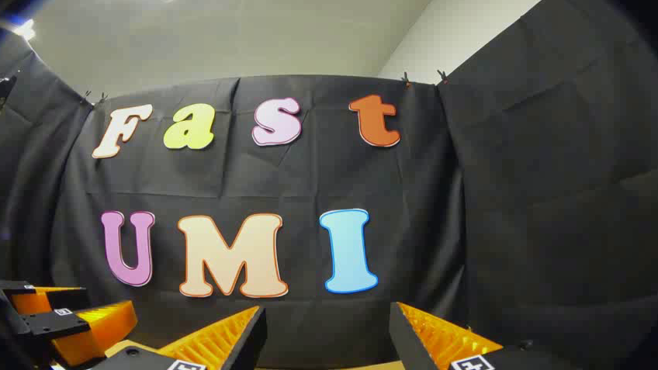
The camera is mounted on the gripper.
- Is pixel column 440, row 123 less than 62 centimetres away from where the picture was taken? Reply YES or NO.
= NO.
- Is pixel column 500, row 84 less than 140 centimetres away from where the picture was taken? Reply YES or NO.
= YES.
- Is pixel column 199, row 118 less than 140 centimetres away from where the picture was taken? Reply YES or NO.
= YES.
- Is pixel column 292, row 55 less than 400 centimetres away from where the picture was taken? Reply YES or NO.
= YES.
- Is pixel column 302, row 29 less than 400 centimetres away from where the picture was taken? Reply YES or NO.
= YES.
- Is pixel column 369, row 11 less than 300 centimetres away from where the picture was taken? Reply YES or NO.
= YES.
